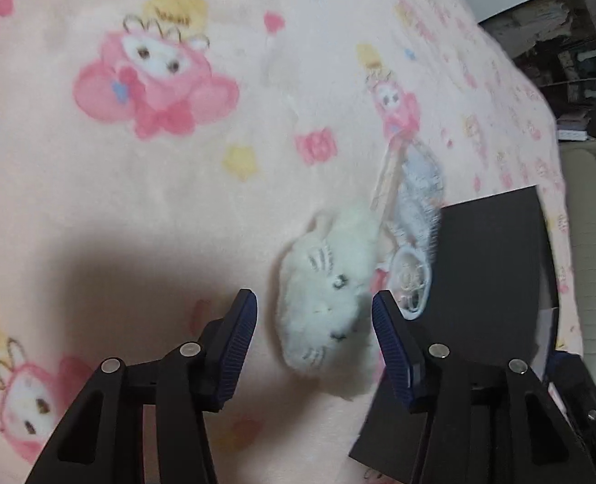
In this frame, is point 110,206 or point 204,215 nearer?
point 110,206

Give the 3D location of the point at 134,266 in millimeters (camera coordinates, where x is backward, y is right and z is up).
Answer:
(-101, -67, -11)

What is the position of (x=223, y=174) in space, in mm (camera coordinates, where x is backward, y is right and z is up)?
(-127, -35, 32)

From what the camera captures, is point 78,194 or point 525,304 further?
point 525,304

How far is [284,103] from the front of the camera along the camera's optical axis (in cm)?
14.9

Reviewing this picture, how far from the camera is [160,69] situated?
0.351ft

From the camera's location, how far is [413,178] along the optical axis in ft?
0.70

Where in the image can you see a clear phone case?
(414,224)

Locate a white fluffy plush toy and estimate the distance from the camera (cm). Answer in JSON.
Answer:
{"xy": [327, 297], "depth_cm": 13.8}

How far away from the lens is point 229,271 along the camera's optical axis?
0.412 feet

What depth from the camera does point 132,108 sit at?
10.1cm

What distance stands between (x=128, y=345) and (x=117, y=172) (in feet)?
0.24

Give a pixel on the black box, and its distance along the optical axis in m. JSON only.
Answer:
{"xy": [492, 293], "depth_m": 0.159}

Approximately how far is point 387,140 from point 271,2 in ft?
0.46

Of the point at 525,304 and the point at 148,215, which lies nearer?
the point at 148,215

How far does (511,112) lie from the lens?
0.57 meters

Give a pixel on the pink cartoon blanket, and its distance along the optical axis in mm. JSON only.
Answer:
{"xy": [131, 201], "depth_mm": 102}

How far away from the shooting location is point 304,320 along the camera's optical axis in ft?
0.44

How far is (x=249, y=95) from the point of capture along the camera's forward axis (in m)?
0.14

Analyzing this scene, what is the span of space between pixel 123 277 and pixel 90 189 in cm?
3.9

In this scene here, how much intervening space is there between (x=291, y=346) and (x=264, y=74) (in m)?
0.15
